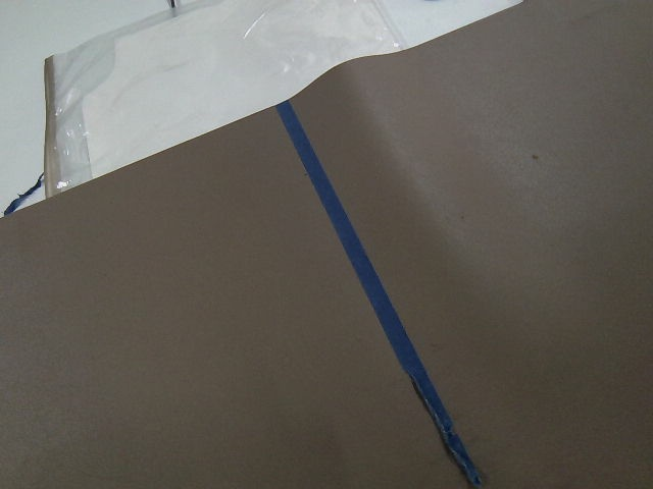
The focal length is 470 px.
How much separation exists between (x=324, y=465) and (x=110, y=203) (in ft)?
0.706

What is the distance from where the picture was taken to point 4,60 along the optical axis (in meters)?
0.558

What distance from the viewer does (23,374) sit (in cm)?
27.4

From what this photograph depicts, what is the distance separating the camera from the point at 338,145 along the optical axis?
0.306m

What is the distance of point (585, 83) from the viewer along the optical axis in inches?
11.82

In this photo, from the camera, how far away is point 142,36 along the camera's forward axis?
0.538m

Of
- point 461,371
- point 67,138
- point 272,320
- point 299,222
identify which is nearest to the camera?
point 461,371

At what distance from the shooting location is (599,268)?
248mm

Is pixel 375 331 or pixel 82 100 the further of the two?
pixel 82 100

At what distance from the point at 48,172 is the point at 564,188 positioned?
0.460 meters

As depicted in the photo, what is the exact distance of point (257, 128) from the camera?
12.74 inches

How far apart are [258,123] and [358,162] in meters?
0.078

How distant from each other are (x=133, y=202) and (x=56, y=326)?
3.53 inches

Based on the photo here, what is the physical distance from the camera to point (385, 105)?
0.314 metres

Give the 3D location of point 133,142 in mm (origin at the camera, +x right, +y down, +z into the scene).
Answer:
(-192, -104, 470)

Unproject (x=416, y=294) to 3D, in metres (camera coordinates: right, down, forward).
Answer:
(0.049, 0.026, 0.257)

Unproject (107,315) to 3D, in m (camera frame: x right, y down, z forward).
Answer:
(-0.130, 0.040, 0.282)

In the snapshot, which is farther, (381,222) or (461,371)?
(381,222)

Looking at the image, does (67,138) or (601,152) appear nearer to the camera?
(601,152)

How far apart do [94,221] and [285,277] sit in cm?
13.9

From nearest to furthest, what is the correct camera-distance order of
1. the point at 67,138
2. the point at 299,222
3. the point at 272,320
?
the point at 272,320 < the point at 299,222 < the point at 67,138

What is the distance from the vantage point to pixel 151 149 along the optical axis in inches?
18.18
